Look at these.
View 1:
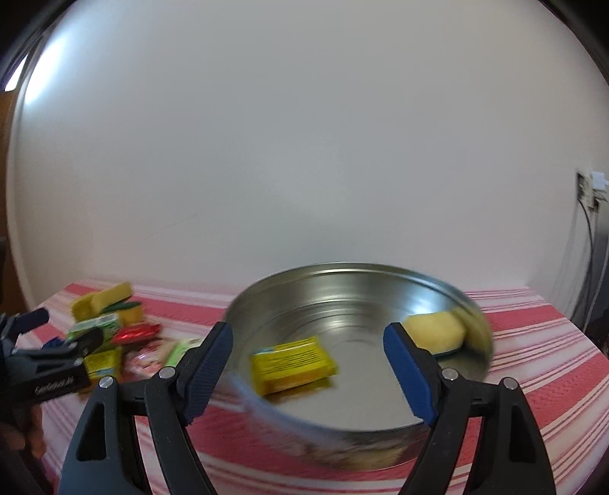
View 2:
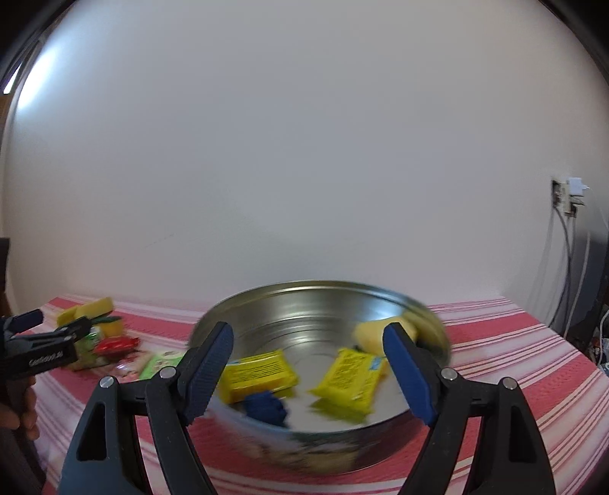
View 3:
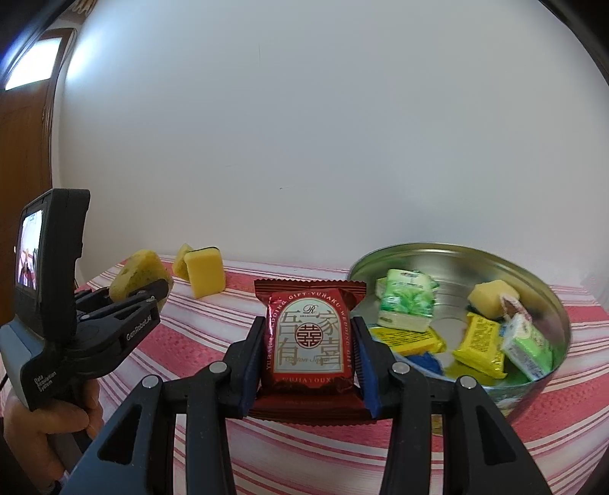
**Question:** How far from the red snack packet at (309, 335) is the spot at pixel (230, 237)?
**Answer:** 40.7 centimeters

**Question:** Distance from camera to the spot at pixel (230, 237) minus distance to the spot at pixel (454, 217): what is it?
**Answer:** 14.6 centimeters

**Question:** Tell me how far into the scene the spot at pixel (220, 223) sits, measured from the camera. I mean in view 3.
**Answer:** 45.6 centimeters

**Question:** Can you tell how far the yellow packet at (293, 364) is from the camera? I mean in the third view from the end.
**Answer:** 19.6 centimeters

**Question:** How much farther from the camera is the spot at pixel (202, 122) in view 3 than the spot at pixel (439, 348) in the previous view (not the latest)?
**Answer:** 17.5 centimeters

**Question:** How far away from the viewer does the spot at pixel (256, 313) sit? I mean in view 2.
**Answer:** 30.1 centimeters

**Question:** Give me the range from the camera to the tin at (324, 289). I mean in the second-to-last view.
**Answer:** 32.3 centimeters

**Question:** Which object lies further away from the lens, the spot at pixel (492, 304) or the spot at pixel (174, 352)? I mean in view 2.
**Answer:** The spot at pixel (492, 304)

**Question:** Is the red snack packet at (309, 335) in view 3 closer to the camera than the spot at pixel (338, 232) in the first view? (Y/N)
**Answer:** Y

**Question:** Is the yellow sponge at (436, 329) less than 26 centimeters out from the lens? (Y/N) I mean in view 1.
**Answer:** Y

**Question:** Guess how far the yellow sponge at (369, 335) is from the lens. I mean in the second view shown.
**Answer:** 24.4 centimeters

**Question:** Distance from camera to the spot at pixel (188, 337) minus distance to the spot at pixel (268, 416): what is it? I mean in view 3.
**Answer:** 18.5 centimeters

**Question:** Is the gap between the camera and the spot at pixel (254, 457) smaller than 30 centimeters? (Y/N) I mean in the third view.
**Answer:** Y

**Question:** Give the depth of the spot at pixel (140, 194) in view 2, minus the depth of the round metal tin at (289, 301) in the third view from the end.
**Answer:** 5.5 centimeters

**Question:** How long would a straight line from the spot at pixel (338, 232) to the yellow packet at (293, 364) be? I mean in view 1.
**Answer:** 19.3 centimeters

